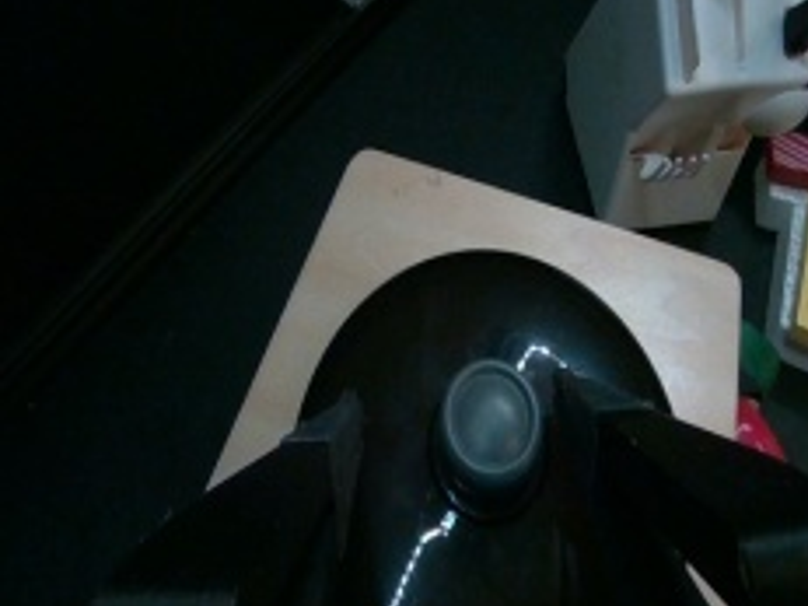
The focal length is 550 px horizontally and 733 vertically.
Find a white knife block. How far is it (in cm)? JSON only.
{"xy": [666, 75], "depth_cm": 22.7}
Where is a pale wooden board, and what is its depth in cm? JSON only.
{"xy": [386, 215], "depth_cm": 18.9}
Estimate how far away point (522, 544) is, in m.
0.130
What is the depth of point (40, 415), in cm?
27.9
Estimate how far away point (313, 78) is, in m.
0.363
